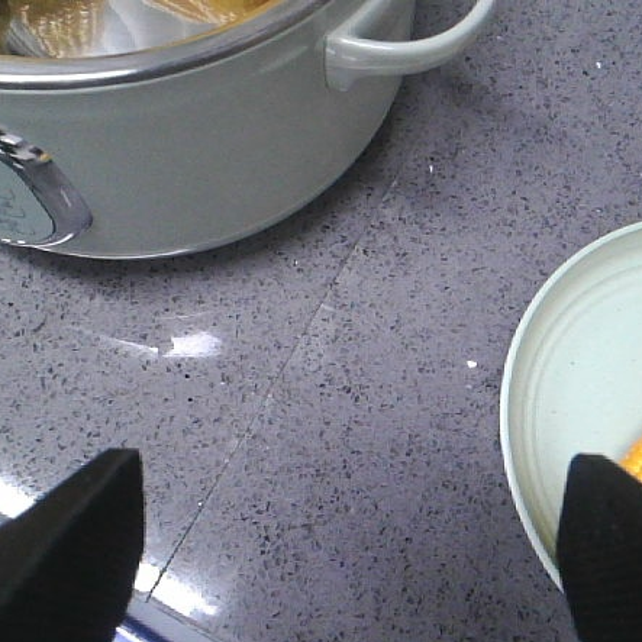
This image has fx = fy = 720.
My fingers need to get to the pot. Left or right, up or down, forward or back, by how much each in centimetres?
=> It's 5.7 centimetres left, 4.1 centimetres up and 13.3 centimetres forward.
How far off is the white plate from whoever took this picture in centimetres?
=> Estimated at 32.5 centimetres.
Which direction and how far sideways to align the fingertips with the white plate in centimetres?
=> Something like 12.8 centimetres right.
